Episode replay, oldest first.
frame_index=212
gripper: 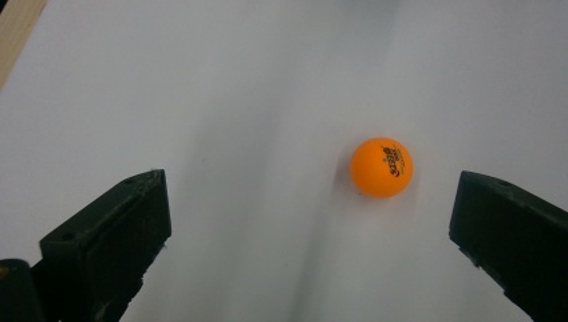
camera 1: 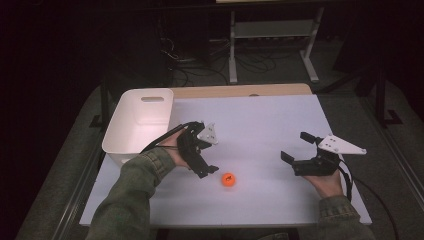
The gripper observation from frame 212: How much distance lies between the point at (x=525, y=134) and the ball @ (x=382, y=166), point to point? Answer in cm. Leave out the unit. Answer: 11.6
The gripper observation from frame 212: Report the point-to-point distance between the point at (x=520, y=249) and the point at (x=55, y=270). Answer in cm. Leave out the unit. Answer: 10.0
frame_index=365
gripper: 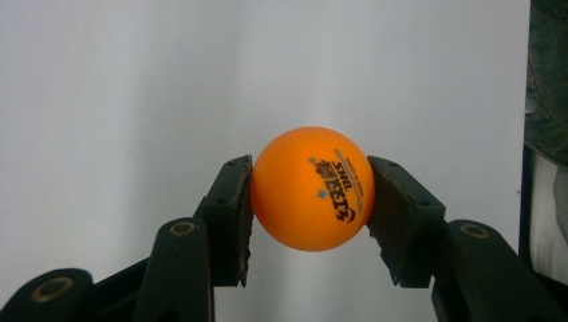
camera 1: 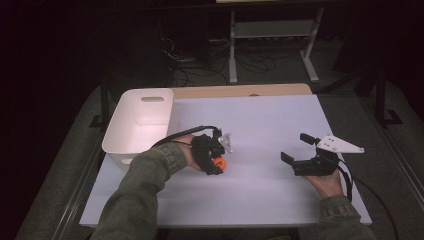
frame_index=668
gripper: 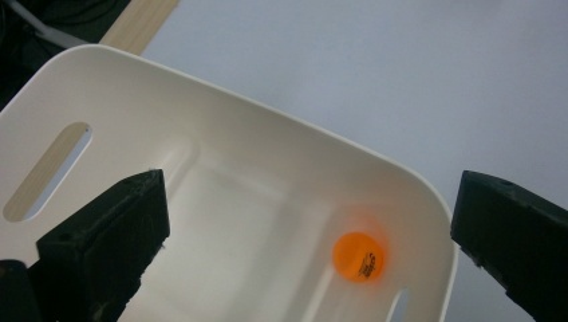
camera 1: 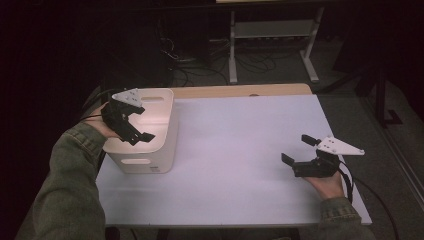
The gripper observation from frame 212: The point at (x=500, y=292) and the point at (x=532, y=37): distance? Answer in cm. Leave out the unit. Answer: 18.9
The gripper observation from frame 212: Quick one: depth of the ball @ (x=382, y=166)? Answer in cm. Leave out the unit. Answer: 17.7
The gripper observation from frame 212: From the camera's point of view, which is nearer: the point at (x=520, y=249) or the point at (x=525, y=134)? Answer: point at (x=520, y=249)
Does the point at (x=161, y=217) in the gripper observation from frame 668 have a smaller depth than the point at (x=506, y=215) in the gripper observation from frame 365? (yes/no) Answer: Yes.
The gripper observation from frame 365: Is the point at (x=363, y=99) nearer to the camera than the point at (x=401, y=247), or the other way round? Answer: point at (x=401, y=247)
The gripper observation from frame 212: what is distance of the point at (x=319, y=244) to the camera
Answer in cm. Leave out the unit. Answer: 21.1
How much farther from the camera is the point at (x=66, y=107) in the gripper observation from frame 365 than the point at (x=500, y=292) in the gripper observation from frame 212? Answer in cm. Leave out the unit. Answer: 3.0
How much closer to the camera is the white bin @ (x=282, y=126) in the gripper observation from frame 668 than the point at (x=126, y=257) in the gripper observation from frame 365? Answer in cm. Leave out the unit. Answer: 3.7
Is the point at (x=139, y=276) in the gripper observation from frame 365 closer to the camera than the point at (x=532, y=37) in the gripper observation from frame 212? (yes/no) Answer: Yes.
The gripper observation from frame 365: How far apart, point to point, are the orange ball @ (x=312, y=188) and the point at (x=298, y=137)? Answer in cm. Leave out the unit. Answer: 1.7
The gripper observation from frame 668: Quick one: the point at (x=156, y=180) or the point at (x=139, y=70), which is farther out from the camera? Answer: point at (x=139, y=70)
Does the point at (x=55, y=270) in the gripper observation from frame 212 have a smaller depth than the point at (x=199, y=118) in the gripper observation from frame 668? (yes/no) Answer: Yes.
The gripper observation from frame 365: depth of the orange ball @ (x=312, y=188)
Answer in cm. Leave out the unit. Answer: 7.0
